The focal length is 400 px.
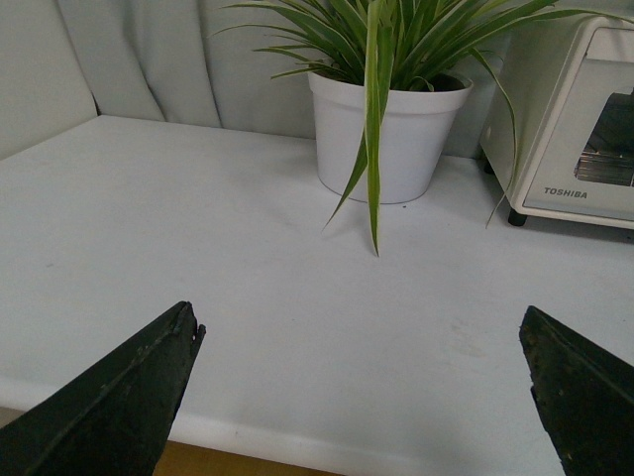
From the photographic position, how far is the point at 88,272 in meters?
0.333

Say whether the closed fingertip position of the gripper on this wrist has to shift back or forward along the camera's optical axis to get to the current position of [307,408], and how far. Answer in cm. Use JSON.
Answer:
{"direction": "forward", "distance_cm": 13.6}

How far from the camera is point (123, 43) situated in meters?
0.568

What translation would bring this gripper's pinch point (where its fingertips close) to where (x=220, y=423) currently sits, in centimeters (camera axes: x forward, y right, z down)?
(12.5, -6.6, 8.5)

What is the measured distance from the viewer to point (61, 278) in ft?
1.062

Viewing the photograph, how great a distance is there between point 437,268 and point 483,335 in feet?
0.276

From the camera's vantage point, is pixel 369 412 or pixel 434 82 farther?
pixel 434 82

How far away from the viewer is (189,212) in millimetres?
425

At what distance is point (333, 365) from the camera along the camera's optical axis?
10.45 inches

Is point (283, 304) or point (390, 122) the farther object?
point (390, 122)

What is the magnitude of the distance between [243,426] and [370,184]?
206 millimetres

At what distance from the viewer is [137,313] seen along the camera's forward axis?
0.296 m

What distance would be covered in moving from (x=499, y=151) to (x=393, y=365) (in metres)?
0.317

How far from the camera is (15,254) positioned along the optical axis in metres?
0.346

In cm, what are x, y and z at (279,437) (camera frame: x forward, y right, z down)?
(22.2, -2.1, 10.9)

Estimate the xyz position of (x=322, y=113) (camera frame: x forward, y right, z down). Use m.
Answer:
(0.432, 0.007, -0.142)

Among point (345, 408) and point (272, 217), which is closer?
point (345, 408)

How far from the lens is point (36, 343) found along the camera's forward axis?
267 millimetres

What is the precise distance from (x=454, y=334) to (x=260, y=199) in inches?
10.30

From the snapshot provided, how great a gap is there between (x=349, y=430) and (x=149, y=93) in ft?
1.944

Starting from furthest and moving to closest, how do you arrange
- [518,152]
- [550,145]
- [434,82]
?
[434,82], [518,152], [550,145]

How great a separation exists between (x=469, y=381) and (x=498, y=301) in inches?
3.80

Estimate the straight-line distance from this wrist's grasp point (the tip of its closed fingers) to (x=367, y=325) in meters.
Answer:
0.203

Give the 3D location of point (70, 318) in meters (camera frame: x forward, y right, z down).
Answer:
(0.287, -0.180, 0.055)

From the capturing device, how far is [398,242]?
399 millimetres

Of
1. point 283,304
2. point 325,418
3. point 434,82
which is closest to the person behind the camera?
point 325,418

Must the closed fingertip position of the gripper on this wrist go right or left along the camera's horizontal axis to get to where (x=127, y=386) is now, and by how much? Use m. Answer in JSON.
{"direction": "left", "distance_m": 0.044}
